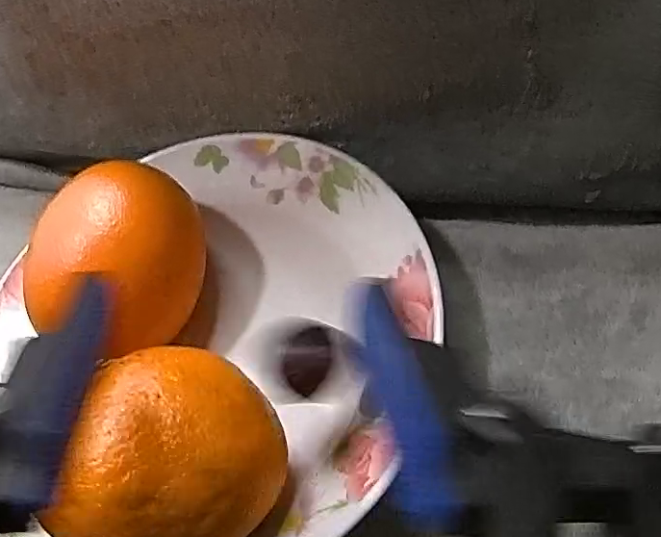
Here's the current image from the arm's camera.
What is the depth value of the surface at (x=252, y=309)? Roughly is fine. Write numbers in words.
Twenty-two centimetres.
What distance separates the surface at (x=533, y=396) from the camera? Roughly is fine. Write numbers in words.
Eighteen centimetres.
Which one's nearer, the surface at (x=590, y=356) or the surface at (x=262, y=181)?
The surface at (x=590, y=356).
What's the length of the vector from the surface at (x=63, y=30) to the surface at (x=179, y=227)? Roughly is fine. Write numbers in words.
Nine centimetres.
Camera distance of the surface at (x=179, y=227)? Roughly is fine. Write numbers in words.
Nineteen centimetres.
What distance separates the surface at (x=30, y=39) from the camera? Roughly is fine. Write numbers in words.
Twenty centimetres.
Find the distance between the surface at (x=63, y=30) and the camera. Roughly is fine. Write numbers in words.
Nineteen centimetres.
